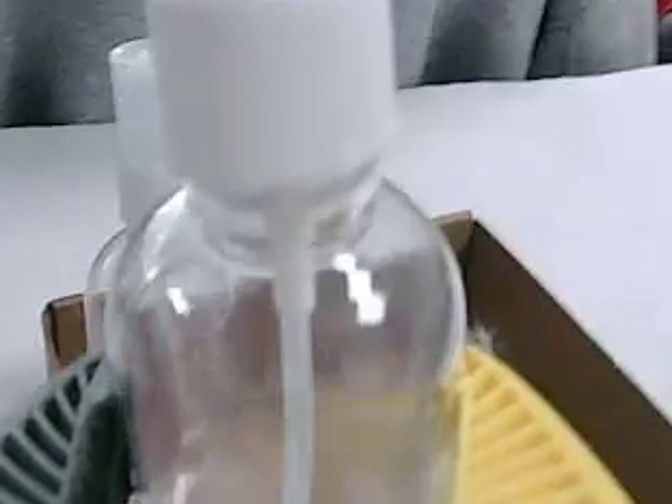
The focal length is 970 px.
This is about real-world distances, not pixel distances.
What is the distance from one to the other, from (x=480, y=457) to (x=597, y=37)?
0.48m

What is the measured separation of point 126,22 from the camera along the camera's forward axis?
17.77 inches

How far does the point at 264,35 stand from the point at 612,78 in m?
0.46

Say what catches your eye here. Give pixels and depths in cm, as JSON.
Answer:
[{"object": "bottle", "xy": [288, 373], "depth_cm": 9.9}]

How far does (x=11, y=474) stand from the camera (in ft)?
0.31

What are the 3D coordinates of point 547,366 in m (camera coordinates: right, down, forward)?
(0.068, 0.036, 0.326)

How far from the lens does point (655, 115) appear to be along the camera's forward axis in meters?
0.49

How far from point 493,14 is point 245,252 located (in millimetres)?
466

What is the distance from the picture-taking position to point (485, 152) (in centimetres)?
45.3

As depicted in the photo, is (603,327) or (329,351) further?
(603,327)

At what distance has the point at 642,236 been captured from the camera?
417 mm

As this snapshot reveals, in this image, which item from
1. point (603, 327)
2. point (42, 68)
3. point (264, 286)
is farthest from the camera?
point (42, 68)

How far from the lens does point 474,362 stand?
11.5cm

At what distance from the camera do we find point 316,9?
3.48 inches

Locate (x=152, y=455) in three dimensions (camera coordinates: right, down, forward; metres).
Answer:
(-0.021, 0.023, 0.110)

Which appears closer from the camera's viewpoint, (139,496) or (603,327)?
(139,496)

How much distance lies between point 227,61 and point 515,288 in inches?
10.24

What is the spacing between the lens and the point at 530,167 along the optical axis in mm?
448
